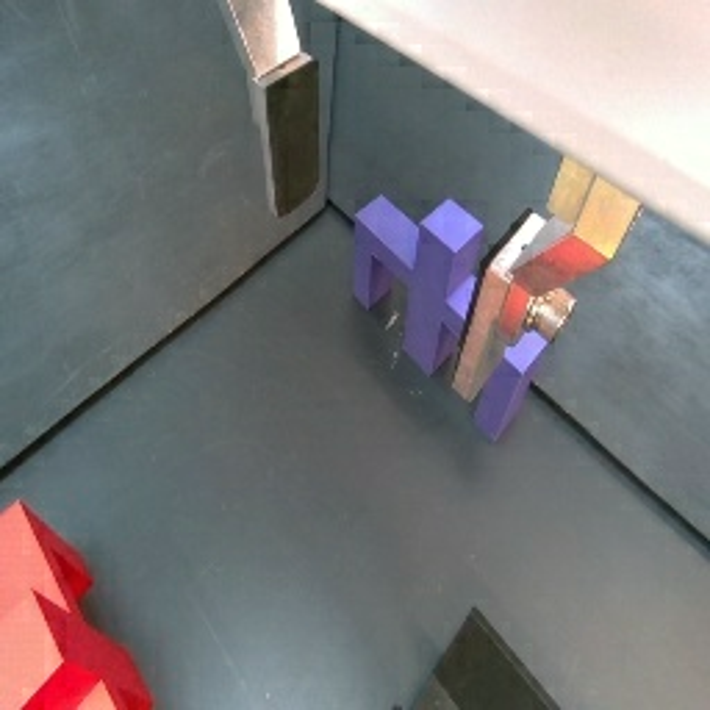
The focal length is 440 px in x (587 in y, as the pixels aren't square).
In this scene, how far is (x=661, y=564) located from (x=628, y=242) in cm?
16.6

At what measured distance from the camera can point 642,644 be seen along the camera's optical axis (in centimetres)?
26.1

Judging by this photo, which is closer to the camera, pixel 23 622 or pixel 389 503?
pixel 23 622

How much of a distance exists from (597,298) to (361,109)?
249 mm

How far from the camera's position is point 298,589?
0.275m

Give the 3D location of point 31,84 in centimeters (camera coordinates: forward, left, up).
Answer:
(30.5, 22.3, 14.5)

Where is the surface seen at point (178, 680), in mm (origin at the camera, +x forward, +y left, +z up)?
(251, 98, -141)

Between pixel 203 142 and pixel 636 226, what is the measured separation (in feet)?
1.122

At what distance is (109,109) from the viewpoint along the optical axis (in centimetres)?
33.1

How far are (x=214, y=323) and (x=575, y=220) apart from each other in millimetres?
326

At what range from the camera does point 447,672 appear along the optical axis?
0.794 feet

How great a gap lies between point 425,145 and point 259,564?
0.966ft

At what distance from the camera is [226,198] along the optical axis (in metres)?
0.382

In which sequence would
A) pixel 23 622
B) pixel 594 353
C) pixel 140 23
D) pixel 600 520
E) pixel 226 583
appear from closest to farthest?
pixel 23 622 < pixel 226 583 < pixel 600 520 < pixel 594 353 < pixel 140 23

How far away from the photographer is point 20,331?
30.5 centimetres

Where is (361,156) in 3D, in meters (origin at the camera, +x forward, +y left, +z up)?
(0.423, -0.015, 0.147)

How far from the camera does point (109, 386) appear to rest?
34.5 centimetres

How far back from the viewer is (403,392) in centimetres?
34.5

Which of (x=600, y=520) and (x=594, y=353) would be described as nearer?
(x=600, y=520)

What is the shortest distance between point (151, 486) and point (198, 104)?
0.239m

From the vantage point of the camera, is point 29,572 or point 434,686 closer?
point 29,572

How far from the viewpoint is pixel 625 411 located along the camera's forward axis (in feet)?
1.008

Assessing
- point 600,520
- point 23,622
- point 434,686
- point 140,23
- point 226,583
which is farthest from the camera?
point 140,23
